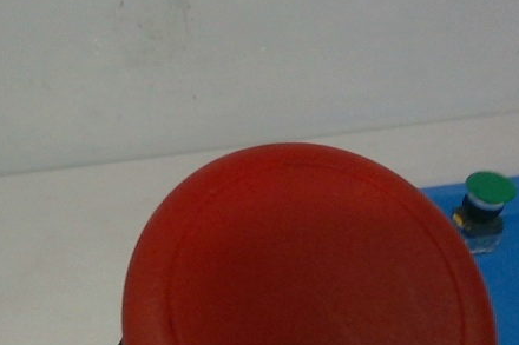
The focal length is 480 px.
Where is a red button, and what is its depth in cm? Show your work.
Pixel: (313, 297)
Edges: (124, 290), (486, 290)
Apparent size = 486 − 124 = 362 px
Real size ≈ 5.1 cm
Depth = focal length × real size / apparent size = 480 × 5.1 / 362 = 6.8 cm
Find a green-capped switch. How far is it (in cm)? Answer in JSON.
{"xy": [487, 194], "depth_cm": 39.7}
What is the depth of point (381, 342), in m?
0.064
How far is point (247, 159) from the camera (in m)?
0.076
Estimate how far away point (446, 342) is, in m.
0.063
